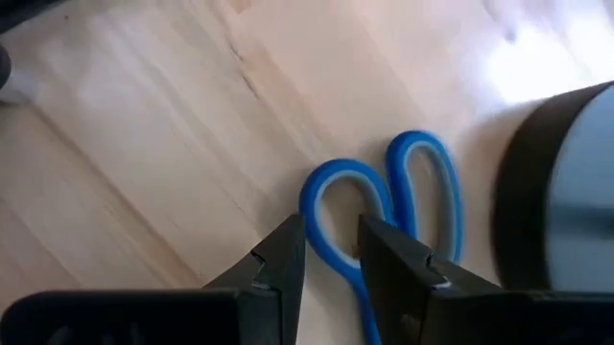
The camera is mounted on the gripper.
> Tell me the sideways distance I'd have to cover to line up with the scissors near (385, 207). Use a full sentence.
The lateral shift required before the jaws line up with the scissors near (385, 207) is 2.3cm to the right.
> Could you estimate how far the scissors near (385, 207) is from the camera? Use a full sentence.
The scissors near (385, 207) is at a depth of 13.4cm.
